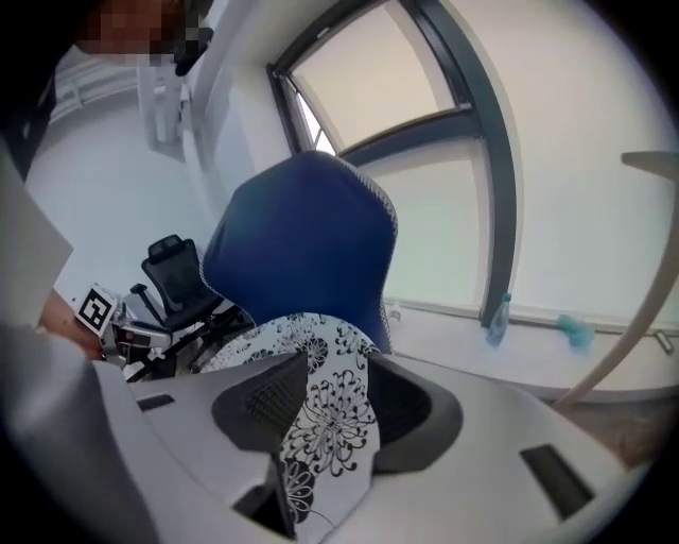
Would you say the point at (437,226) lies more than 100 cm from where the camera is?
no
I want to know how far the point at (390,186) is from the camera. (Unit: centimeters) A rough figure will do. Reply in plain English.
The distance between the lens and the point at (390,186) is 65 cm.
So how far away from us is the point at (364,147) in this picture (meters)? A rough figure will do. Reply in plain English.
Measured from the camera, the point at (364,147) is 0.59 m away.
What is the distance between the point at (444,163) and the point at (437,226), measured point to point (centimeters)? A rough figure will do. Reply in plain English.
A string stretched from the point at (444,163) to the point at (437,226) would measure 25 cm.
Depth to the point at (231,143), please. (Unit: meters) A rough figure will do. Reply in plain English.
From where the picture was taken, the point at (231,143) is about 0.68 m away.
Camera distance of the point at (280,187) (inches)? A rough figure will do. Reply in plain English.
Measured from the camera, the point at (280,187) is 10 in away.
